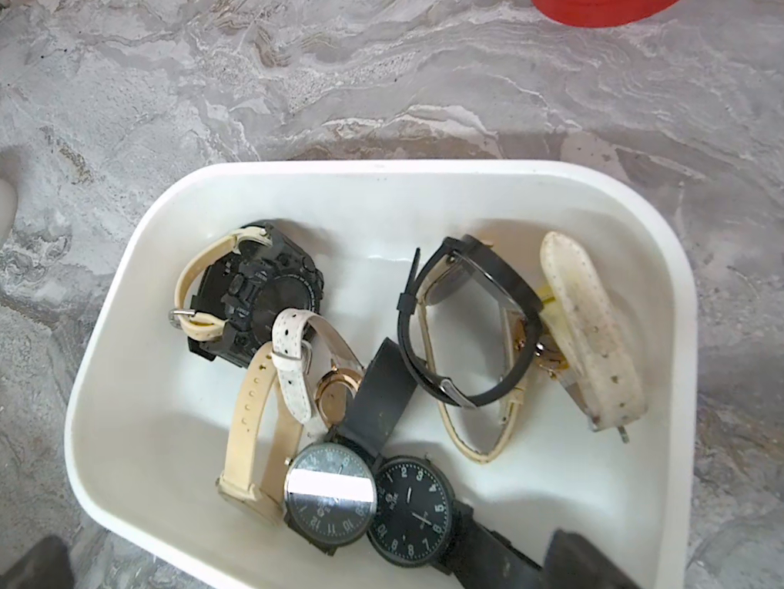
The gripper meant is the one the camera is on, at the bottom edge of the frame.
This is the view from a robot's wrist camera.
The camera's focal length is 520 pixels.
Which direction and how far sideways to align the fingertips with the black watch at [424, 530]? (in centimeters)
4.4 to the right
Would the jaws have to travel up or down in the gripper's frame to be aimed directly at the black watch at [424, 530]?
down
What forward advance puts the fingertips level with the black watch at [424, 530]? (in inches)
3.3
